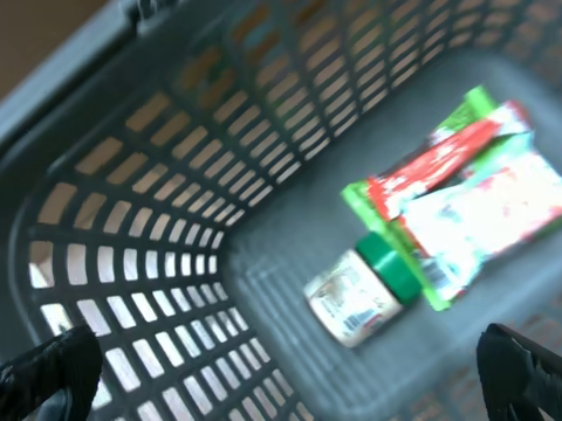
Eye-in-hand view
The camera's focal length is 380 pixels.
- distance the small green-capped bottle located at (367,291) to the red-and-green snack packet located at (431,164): 12.7 cm.
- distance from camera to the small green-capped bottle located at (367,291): 29.5 cm.
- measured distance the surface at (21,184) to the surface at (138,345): 11.6 cm.
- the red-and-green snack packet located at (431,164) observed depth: 32.9 cm.
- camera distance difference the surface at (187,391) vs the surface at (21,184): 6.6 cm.
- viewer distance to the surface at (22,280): 18.6 cm.
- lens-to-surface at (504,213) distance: 29.0 cm.
